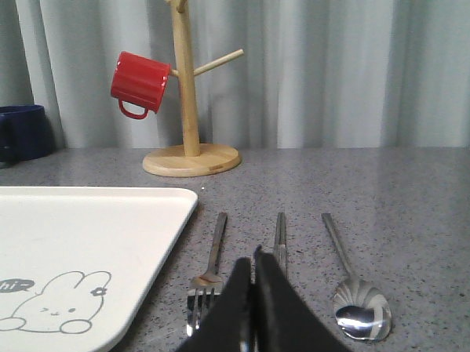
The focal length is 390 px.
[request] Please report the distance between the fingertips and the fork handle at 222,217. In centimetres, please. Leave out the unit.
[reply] 30
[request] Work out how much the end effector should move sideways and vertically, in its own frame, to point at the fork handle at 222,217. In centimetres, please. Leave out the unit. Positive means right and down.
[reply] -3, 11
